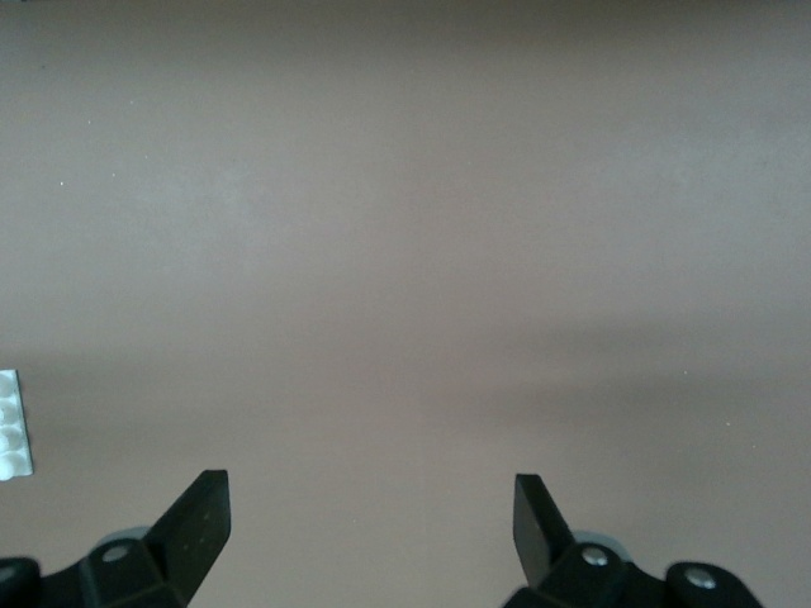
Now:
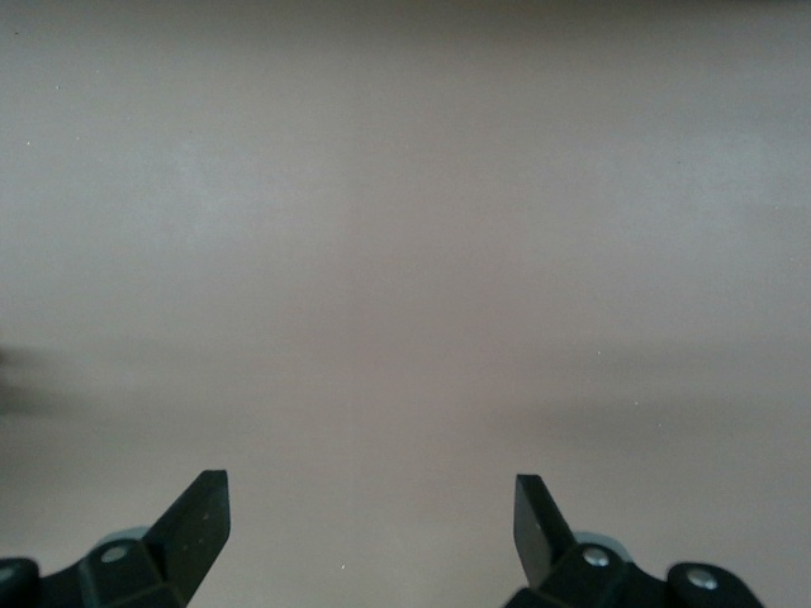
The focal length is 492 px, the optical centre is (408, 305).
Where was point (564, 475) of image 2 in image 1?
[653, 505]
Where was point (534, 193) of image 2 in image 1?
[608, 205]
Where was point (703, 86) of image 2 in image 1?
[790, 78]
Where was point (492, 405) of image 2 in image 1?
[572, 435]
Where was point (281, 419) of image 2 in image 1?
[346, 462]
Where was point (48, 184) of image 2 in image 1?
[84, 224]
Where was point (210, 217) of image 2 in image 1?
[260, 249]
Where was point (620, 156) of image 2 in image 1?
[700, 160]
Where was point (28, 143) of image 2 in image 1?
[61, 182]
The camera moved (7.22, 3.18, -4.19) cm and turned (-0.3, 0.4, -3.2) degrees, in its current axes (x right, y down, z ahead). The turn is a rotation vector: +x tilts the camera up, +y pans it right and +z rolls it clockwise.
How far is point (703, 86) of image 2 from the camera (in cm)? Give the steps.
Match in image 1: (790, 78)
Lens distortion: small
Without the rotation = (790, 78) rotated by (0.3, -0.4, 3.2) degrees = (797, 98)
Shift in x = 797 - 703 = 94 px
Pixels from centre = 797 - 408 = 389 px
Depth = (focal length * move right - pixels from centre * move ahead) / shift = (492 * 7.22 - 389 * (-4.19)) / 94 = (3552.24 - (-1629.91)) / 94 = 5182.15 / 94 = 55.1 cm
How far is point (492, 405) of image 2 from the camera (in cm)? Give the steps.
Match in image 1: (572, 435)
Lens distortion: small
Without the rotation = (572, 435) rotated by (0.3, -0.4, 3.2) degrees = (561, 441)
Shift in x = 561 - 492 = 69 px
Pixels from centre = 561 - 408 = 153 px
Depth = (focal length * move right - pixels from centre * move ahead) / shift = (492 * 7.22 - 153 * (-4.19)) / 69 = (3552.24 - (-641.07)) / 69 = 4193.31 / 69 = 60.8 cm
